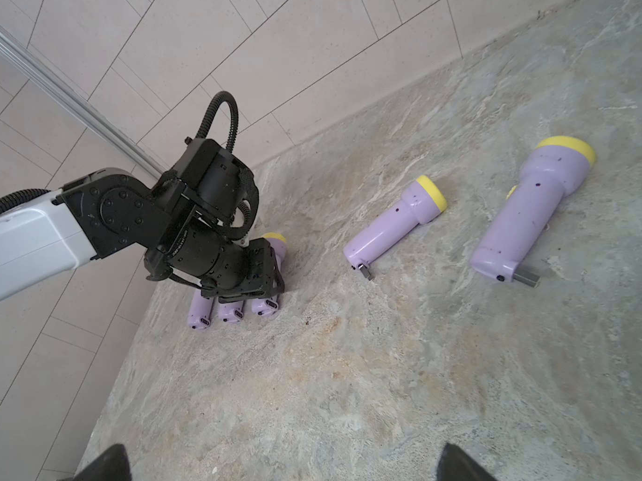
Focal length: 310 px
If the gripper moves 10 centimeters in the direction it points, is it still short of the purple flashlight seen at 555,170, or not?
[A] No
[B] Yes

B

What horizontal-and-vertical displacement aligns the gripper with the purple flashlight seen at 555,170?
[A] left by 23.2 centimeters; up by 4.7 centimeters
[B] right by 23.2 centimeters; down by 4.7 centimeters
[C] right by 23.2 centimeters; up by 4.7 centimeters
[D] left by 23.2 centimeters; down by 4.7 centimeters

C

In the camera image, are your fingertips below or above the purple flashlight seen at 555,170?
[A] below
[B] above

A

